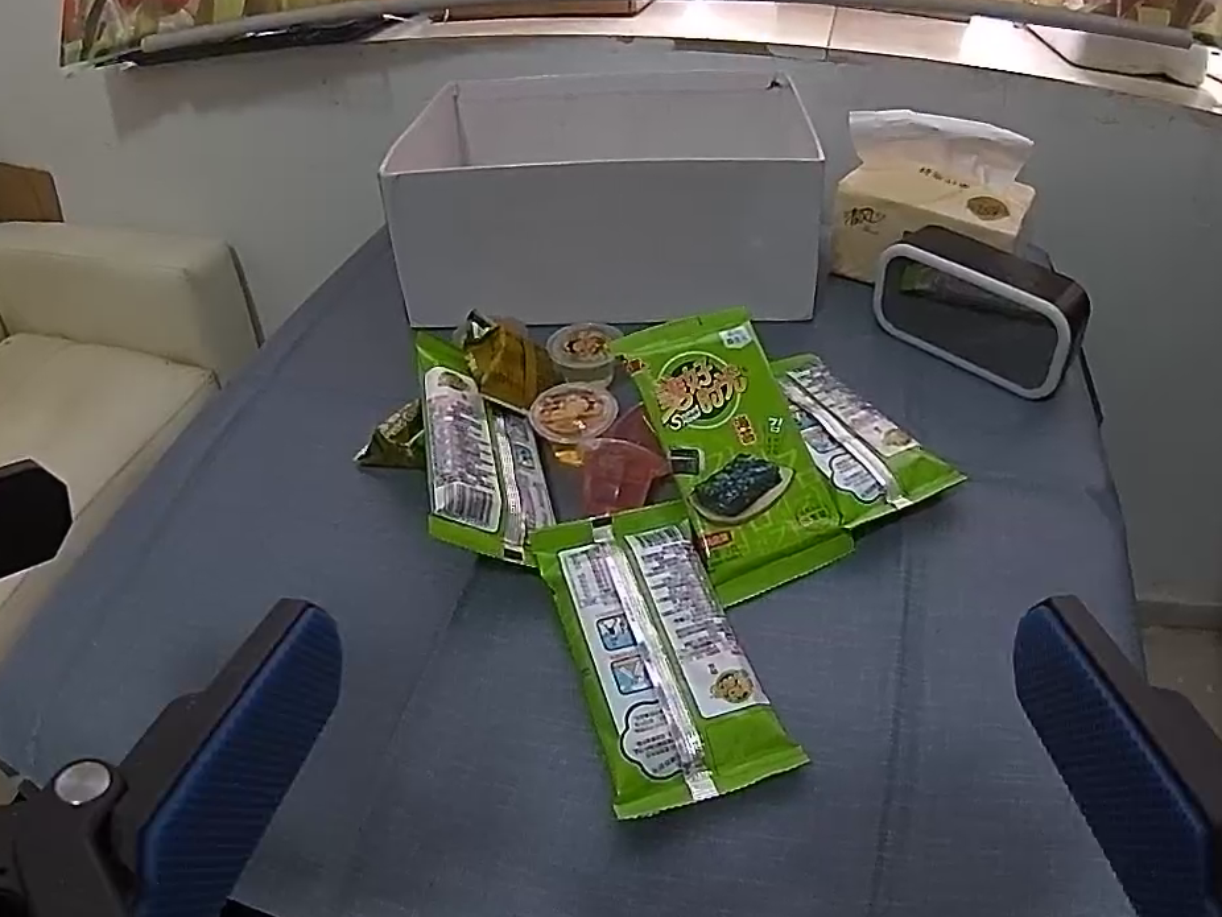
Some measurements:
**Question:** To blur out the tissue pack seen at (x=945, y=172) for privacy, which half of the image should I blur, left or right?
**Answer:** right

**Question:** After mirroring the image top-to-bottom, which would appear higher, the large green packet seen at (x=681, y=714) or the tissue pack?
**Answer:** the large green packet

**Question:** Seen from the camera, does reaching the large green packet seen at (x=681, y=714) from its right put the hand between the tissue pack and the large green packet seen at (x=681, y=714)?
**Answer:** yes

**Question:** Does moving the tissue box seen at (x=886, y=201) to the image centre require decreasing its x-coordinate?
**Answer:** yes

